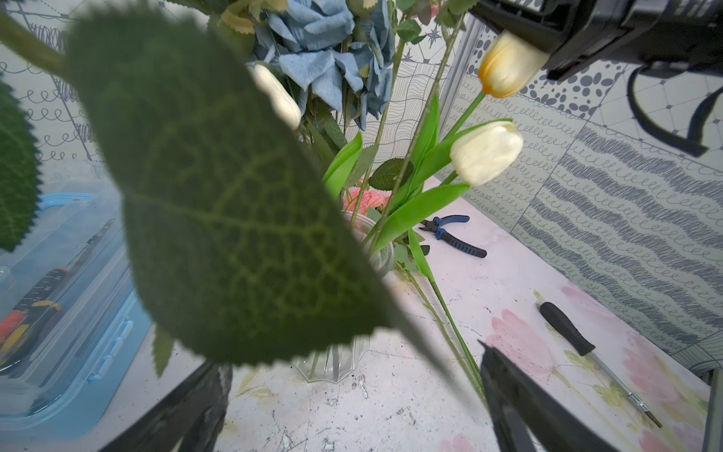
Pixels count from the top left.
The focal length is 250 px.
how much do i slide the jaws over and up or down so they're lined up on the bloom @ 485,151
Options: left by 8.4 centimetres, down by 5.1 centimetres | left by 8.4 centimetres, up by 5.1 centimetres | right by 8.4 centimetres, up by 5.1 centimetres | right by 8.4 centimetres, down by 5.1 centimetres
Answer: right by 8.4 centimetres, up by 5.1 centimetres
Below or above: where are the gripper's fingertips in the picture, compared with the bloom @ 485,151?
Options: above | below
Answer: below
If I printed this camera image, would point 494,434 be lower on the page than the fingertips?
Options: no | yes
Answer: yes
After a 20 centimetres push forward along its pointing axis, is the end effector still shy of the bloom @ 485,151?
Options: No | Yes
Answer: No
